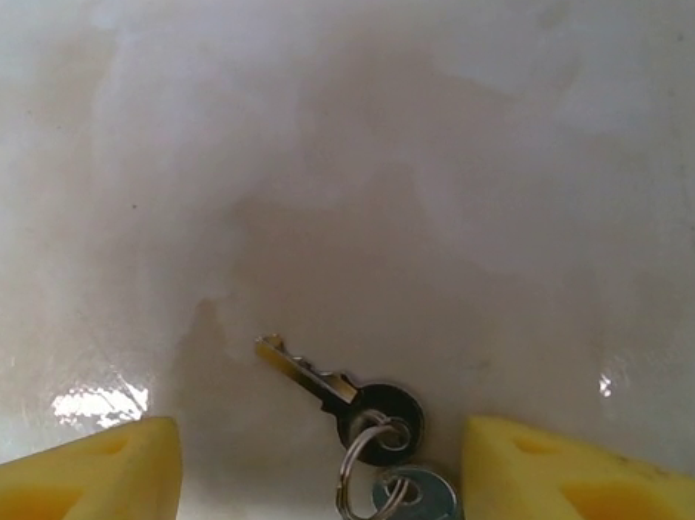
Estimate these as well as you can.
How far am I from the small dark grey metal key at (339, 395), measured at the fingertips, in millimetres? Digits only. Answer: 9
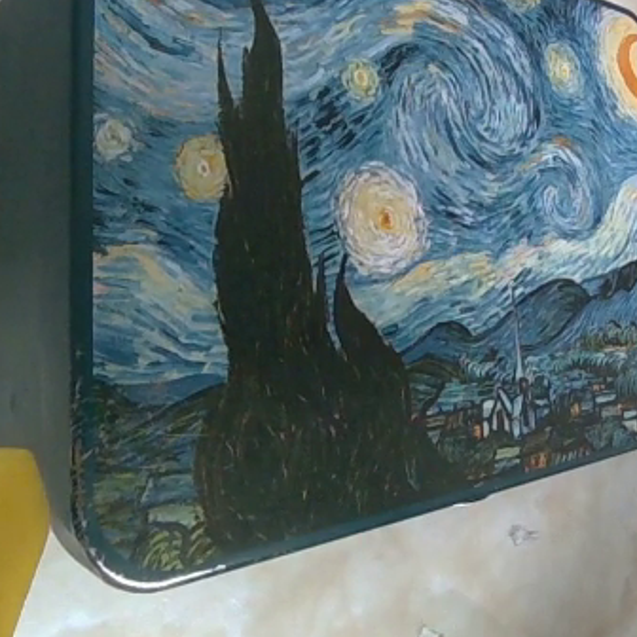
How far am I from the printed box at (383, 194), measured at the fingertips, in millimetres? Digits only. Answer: 73
